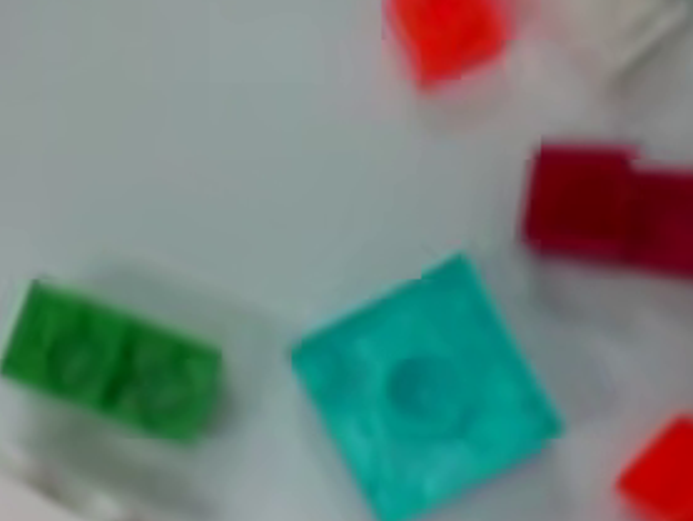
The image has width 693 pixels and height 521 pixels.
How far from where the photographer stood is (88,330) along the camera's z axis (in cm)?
22.6

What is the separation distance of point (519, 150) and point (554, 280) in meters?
0.021

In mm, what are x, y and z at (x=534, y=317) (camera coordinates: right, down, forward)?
(29, 9, 234)

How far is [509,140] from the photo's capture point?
0.786ft

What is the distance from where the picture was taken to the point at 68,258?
23.6 cm

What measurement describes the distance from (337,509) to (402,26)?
76mm

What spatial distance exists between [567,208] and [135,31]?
0.075 metres

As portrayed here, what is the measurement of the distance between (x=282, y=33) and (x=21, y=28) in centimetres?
4.2

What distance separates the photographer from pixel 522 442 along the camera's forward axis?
22.1 cm

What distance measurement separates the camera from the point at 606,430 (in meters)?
0.231

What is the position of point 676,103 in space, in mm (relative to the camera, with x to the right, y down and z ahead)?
(52, -25, 241)

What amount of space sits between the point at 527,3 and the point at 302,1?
3.6cm

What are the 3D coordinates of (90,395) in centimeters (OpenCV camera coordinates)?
(-3.8, 2.0, 22.4)

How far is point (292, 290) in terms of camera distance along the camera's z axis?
0.235 meters

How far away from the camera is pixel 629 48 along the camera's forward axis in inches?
9.42

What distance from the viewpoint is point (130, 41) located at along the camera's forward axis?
0.243 meters

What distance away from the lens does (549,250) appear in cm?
23.3
